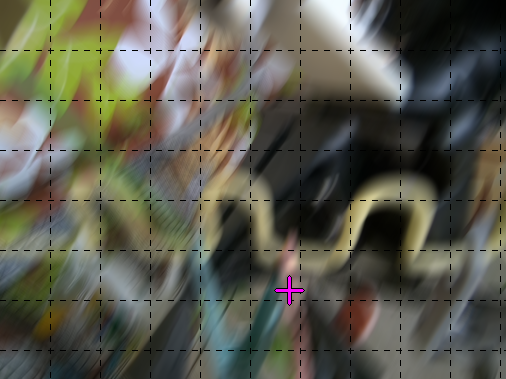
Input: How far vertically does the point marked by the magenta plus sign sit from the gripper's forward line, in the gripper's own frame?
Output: 0.6 inches up.
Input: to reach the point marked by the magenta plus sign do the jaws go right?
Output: Yep.
